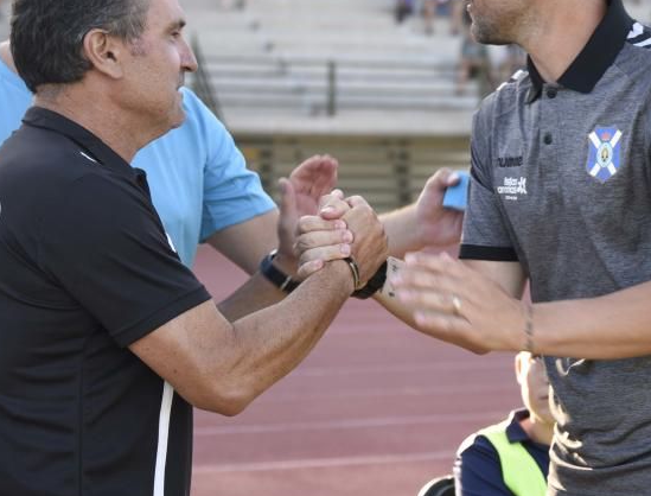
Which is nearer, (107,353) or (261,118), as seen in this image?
(107,353)

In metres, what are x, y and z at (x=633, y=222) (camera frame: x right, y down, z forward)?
(0.57, -0.05, 2.77)

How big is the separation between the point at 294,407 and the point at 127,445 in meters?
6.66

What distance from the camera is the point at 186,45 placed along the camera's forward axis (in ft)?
9.90

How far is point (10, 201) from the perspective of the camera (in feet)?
8.50

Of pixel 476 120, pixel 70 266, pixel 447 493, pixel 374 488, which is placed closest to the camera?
pixel 70 266

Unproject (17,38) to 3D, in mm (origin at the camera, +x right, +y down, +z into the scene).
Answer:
(-552, -375, 2746)

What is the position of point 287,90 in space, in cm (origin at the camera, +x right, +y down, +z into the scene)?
(-56, -232, 2248)

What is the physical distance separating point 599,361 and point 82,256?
99 centimetres

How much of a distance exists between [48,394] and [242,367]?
332 millimetres

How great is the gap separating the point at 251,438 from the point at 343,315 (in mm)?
5341

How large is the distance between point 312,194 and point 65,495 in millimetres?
1452

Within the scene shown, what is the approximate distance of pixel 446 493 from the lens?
4212 millimetres

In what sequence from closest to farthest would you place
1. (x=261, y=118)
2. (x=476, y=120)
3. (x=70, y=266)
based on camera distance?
(x=70, y=266), (x=476, y=120), (x=261, y=118)

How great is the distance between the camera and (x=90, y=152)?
268 centimetres

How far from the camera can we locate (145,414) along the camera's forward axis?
8.71 feet

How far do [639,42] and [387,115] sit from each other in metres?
19.5

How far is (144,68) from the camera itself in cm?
278

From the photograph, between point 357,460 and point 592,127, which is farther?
point 357,460

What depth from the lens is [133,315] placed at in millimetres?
2563

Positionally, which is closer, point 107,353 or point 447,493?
point 107,353

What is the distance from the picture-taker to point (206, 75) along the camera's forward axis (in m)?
21.5

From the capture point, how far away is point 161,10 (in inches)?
111
